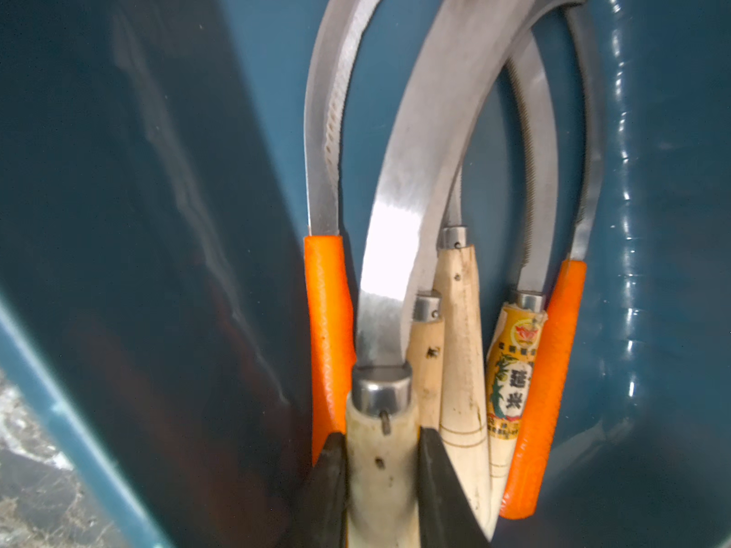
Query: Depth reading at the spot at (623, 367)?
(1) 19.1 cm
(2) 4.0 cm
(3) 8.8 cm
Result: 1
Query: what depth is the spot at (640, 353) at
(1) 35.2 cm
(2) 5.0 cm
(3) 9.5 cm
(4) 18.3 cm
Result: 4
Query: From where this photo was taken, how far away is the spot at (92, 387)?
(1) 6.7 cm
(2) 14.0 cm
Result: 1
